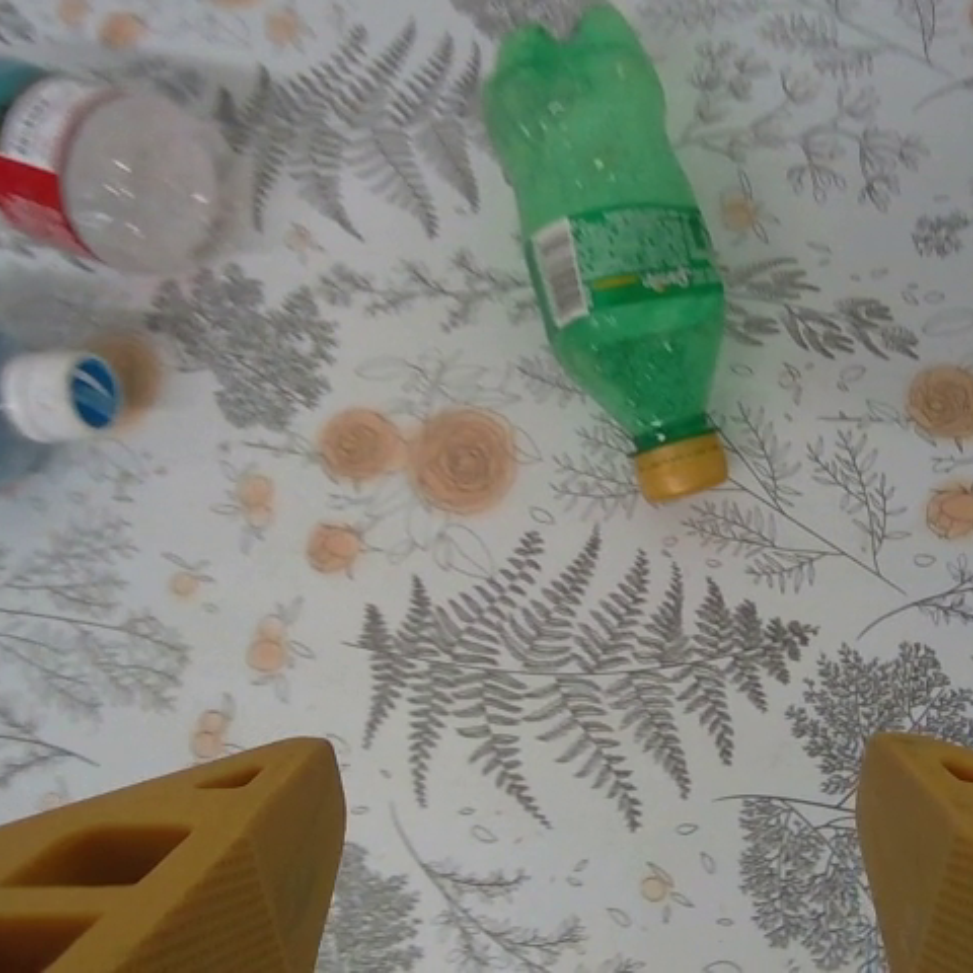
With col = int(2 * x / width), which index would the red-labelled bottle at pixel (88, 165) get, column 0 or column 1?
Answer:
column 0
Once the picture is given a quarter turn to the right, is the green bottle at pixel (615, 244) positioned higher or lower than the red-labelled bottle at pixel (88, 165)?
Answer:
lower
